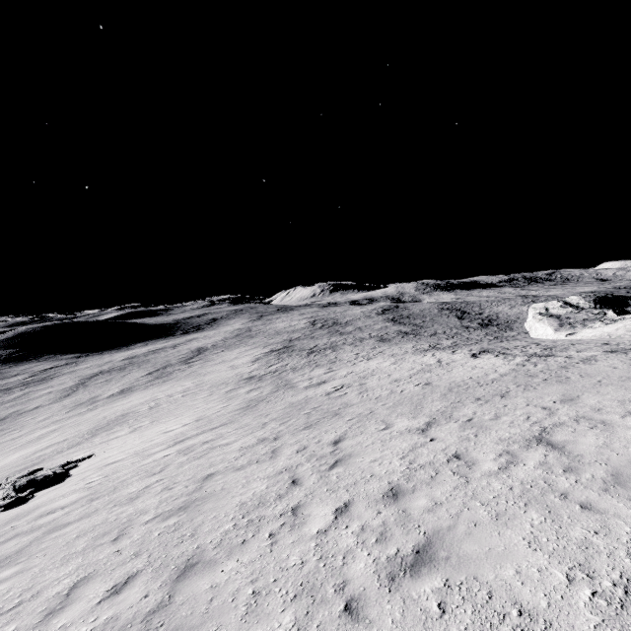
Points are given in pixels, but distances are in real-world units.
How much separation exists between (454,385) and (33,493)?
19.3 m

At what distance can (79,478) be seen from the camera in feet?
43.2

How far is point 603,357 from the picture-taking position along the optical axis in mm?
16891

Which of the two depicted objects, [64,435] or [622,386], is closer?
[622,386]

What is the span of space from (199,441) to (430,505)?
11.2 meters

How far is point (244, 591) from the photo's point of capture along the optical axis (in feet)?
15.6

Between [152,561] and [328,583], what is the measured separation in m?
3.61

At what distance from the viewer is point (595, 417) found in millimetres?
8688

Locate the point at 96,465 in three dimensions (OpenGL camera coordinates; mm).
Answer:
(-10305, -7063, -14820)

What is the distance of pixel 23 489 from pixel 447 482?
680 inches

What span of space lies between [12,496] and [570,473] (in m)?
18.5

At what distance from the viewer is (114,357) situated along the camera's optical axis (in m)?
74.5

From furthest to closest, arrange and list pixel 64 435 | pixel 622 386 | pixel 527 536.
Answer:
pixel 64 435
pixel 622 386
pixel 527 536

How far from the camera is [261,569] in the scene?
203 inches

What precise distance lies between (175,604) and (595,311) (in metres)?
52.2

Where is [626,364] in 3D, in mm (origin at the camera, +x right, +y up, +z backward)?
(14073, -2208, -14273)

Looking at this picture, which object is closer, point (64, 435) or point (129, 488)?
point (129, 488)

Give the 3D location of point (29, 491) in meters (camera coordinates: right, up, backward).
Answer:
(-11.92, -7.32, -13.12)

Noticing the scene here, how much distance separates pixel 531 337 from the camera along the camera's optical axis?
41.5 m

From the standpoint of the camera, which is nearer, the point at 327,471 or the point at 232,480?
the point at 327,471

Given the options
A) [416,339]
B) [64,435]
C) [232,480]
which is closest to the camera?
[232,480]

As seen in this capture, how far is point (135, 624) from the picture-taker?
4535mm

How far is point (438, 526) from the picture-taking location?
534 centimetres
